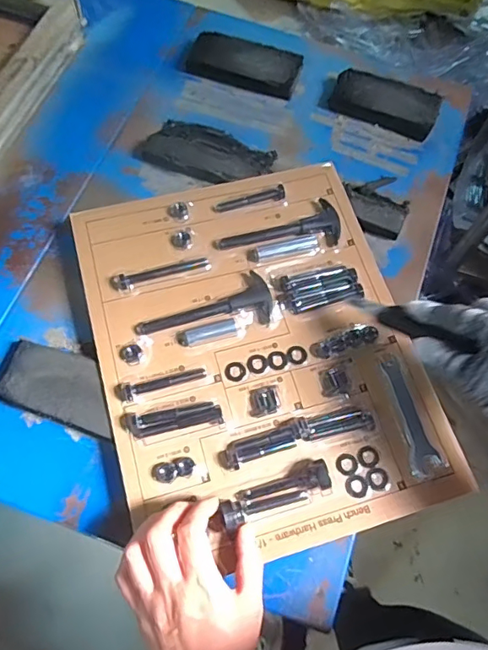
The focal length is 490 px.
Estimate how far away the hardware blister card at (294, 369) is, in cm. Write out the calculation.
Edge pixels: (230, 182), (307, 550)
Physical size parallel to the image plane ≈ 37.6 cm
Size in pixels = √((307 - 230)² + (550 - 182)²) = 376 px
Distance = focal length × physical size / size in pixels = 490 × 37.6 / 376 = 49.0 cm
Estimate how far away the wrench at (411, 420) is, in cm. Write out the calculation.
Edge pixels: (381, 362), (432, 476)
Physical size parallel to the image plane ≈ 11.8 cm
Size in pixels = √((432 - 381)² + (476 - 362)²) = 125 px
Distance = focal length × physical size / size in pixels = 490 × 11.8 / 125 = 46.3 cm
